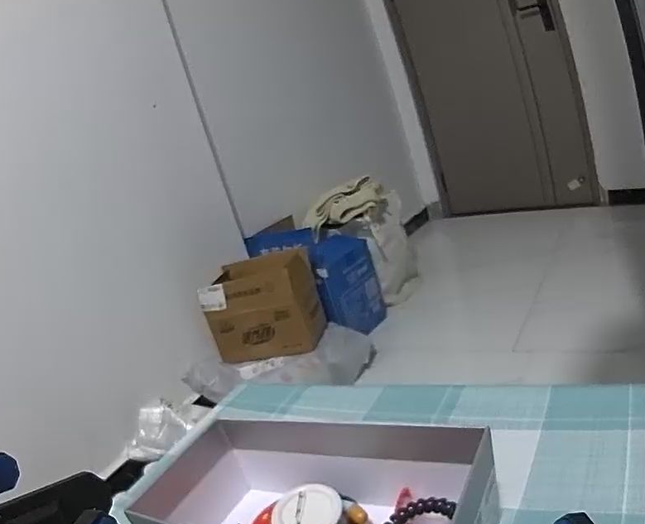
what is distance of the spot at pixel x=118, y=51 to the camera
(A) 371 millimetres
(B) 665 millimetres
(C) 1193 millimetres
C
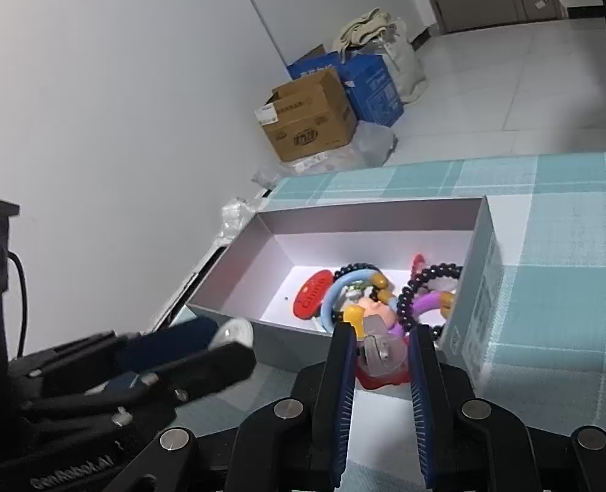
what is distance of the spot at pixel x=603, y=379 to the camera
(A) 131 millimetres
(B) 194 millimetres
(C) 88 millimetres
A
